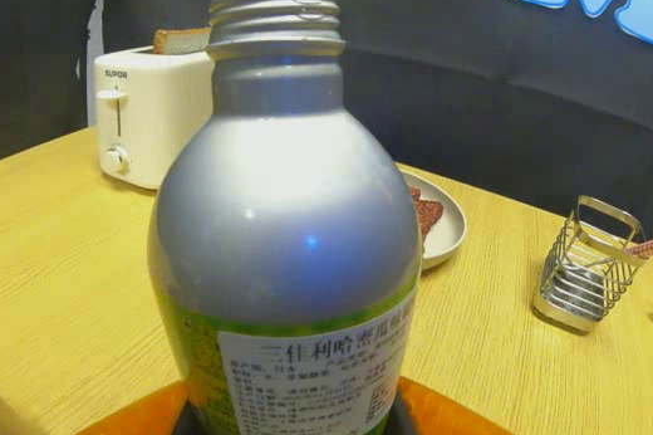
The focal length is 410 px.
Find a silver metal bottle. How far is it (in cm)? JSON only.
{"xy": [283, 244], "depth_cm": 7.1}
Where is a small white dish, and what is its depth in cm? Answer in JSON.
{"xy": [445, 238], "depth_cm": 37.5}
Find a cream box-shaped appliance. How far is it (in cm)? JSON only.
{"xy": [155, 87], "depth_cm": 37.6}
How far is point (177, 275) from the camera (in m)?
0.08
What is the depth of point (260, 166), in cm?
7.4
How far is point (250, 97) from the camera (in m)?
0.08
